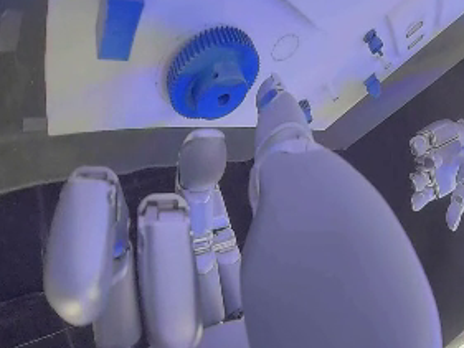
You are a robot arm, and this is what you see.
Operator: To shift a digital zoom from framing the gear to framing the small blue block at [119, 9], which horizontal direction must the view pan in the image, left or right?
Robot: Left.
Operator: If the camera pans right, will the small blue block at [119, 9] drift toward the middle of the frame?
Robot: No.
